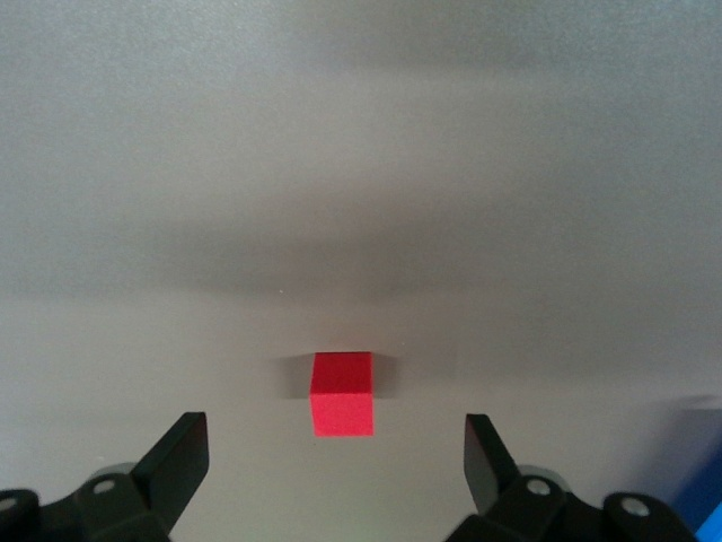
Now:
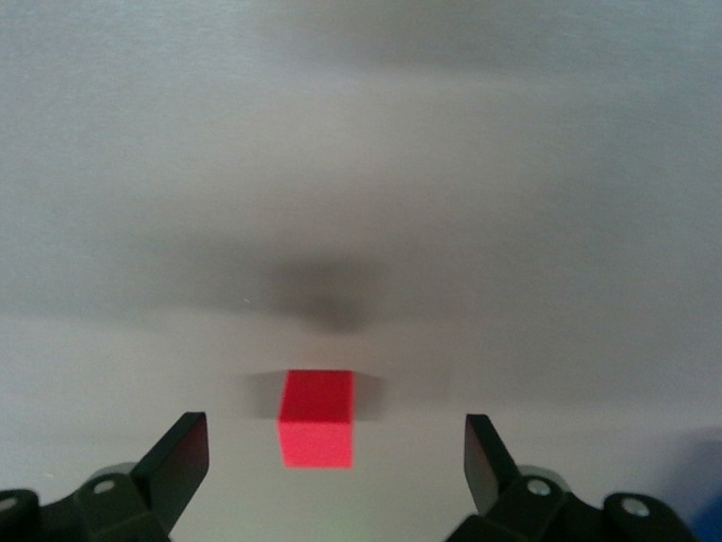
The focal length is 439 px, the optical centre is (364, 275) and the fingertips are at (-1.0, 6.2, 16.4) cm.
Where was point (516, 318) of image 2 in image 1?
[512, 301]
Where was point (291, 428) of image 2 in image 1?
[320, 401]
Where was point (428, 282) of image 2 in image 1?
[433, 269]
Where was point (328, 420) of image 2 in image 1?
[352, 393]
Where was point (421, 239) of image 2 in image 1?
[426, 230]
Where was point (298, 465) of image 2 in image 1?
[326, 434]
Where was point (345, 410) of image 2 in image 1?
[366, 385]
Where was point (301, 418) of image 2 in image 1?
[329, 392]
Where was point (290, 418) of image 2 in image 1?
[319, 392]
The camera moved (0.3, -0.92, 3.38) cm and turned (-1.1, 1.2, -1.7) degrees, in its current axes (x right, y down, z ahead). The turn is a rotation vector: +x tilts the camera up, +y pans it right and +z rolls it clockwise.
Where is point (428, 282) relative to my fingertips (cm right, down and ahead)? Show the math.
Same point in image 1: (433, 269)
Lens distortion: small
Corrected for the turn = (433, 269) rotated by (1.1, -1.2, 1.7) degrees = (424, 263)
Parallax in y = 263 − 282 = -19 px
Pixels from centre = 263 − 275 = -12 px
Depth = (focal length × move down − pixels from centre × move ahead) ÷ parallax = (439 × (-0.92) − (-12) × 3.38) ÷ (-19) = (-403.88 − (-40.56)) ÷ (-19) = -363.32 ÷ (-19) = 19.1 cm
Right of the camera = (x − centre x) × depth ÷ focal length = (428 − 364) × 19.1 ÷ 439 = 2.8 cm
Down from the camera = (y − centre y) × depth ÷ focal length = (282 − 275) × 19.1 ÷ 439 = 0.3 cm
From the fingertips = (right, down, depth) − fingertips = (2.8, 0.3, 19.1) − (-1.0, 6.2, 16.4) = (3.8, -5.9, 2.7) cm
Is that point where the fingertips would close? no
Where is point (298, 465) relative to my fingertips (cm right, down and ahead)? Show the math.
Same point in image 1: (326, 434)
Lens distortion: small
Corrected for the turn = (326, 434) rotated by (1.1, -1.2, 1.7) degrees = (312, 424)
Parallax in y = 424 − 465 = -41 px
Pixels from centre = 424 − 275 = 149 px
Depth = (focal length × move down − pixels from centre × move ahead) ÷ parallax = (439 × (-0.92) − 149 × 3.38) ÷ (-41) = (-403.88 − 503.62) ÷ (-41) = -907.5 ÷ (-41) = 22.1 cm
Right of the camera = (x − centre x) × depth ÷ focal length = (298 − 364) × 22.1 ÷ 439 = -3.3 cm
Down from the camera = (y − centre y) × depth ÷ focal length = (465 − 275) × 22.1 ÷ 439 = 9.6 cm
From the fingertips = (right, down, depth) − fingertips = (-3.3, 9.6, 22.1) − (-1.0, 6.2, 16.4) = (-2.3, 3.4, 5.7) cm
Is that point where the fingertips would close? no
